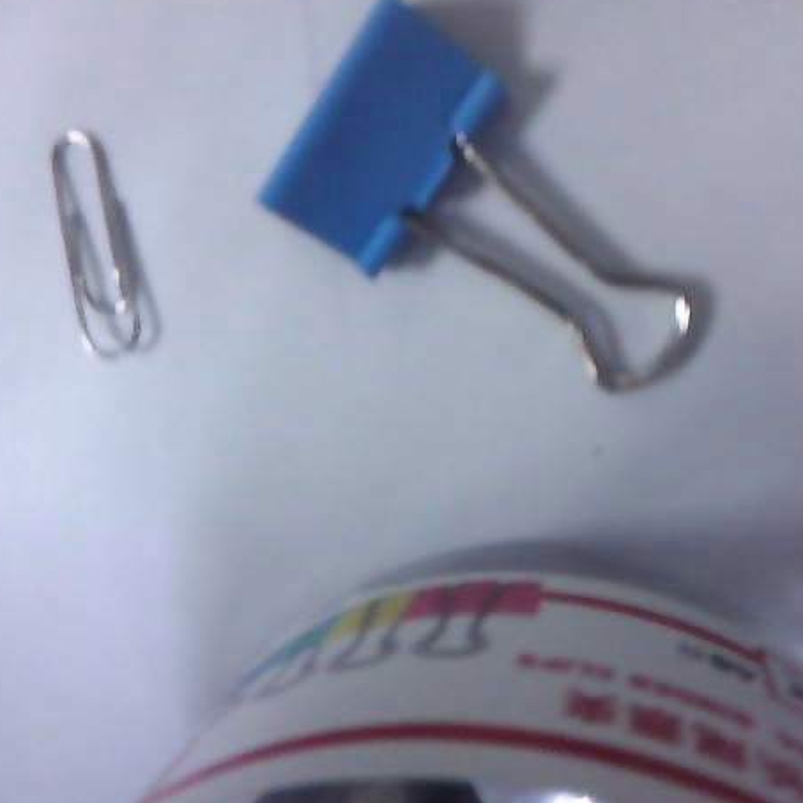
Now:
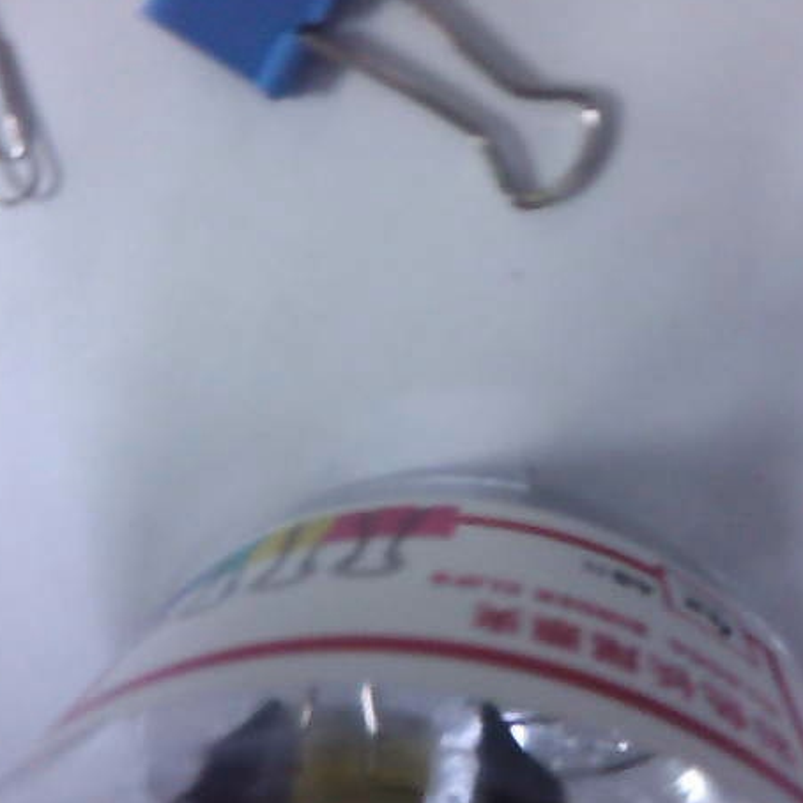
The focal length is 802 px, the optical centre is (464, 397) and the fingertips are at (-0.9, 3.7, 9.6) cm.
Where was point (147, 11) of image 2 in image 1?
[261, 200]
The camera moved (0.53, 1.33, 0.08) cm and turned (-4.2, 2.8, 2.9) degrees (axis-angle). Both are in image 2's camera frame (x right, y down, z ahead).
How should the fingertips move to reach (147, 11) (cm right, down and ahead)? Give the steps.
Match in image 1: (261, 200)
Lens distortion: small
Corrected for the turn = (261, 200) rotated by (4.2, -2.8, -2.9) degrees = (202, 145)
Parallax in y = 145 - 11 = 134 px
Pixels from centre = 145 - 397 = -252 px
Depth = (focal length × move down - pixels from centre × move ahead) / parallax = (802 × 1.33 - (-252) × 0.08) / 134 = (1066.66 - (-20.16)) / 134 = 1086.82 / 134 = 8.1 cm
Right of the camera = (x - centre x) × depth / focal length = (147 - 464) × 8.1 / 802 = -3.2 cm
Down from the camera = (y - centre y) × depth / focal length = (11 - 397) × 8.1 / 802 = -3.9 cm
From the fingertips = (right, down, depth) - fingertips = (-3.2, -3.9, 8.1) - (-0.9, 3.7, 9.6) = (-2.3, -7.6, -1.5) cm
If I closed now, would that point be between the fingertips? no
